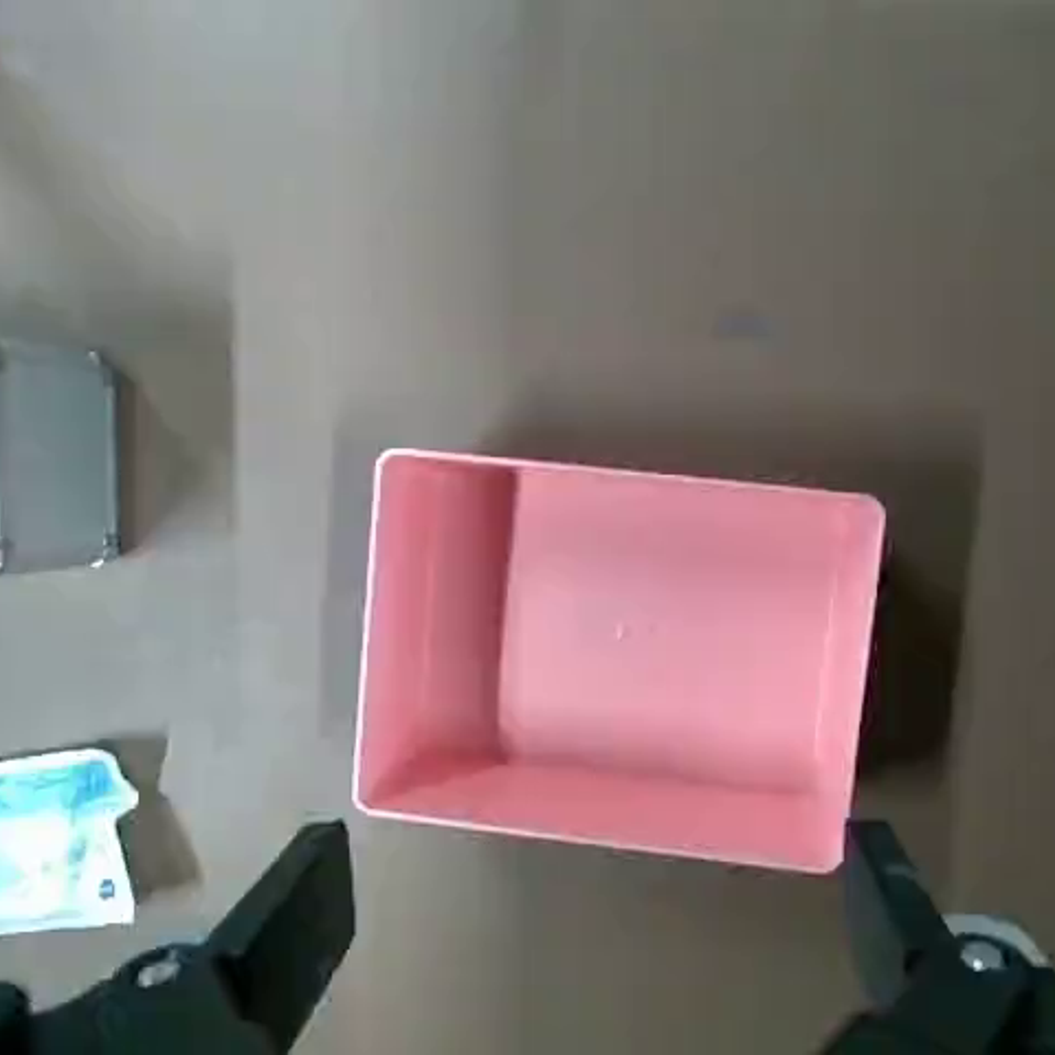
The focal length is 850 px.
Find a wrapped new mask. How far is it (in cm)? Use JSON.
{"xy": [23, 847], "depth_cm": 66.1}
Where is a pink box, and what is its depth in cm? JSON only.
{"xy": [605, 807], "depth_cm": 58.0}
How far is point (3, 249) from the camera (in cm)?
65.1
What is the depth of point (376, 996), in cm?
67.0
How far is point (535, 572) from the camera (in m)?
0.635
